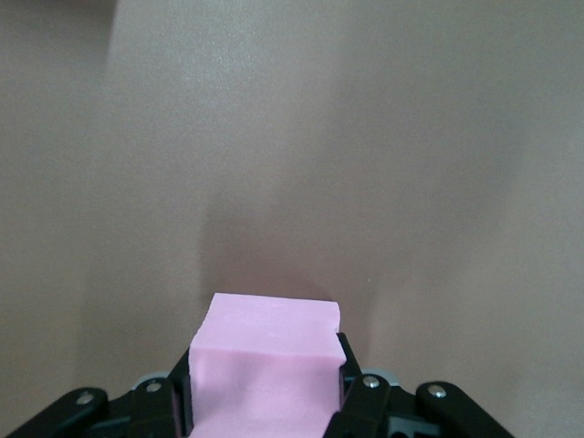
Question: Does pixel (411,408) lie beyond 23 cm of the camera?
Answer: no

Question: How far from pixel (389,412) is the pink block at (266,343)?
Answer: 4.8 cm

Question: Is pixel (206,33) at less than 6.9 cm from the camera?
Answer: no

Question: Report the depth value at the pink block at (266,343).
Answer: 13.0 cm

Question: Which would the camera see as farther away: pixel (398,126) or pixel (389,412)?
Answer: pixel (398,126)

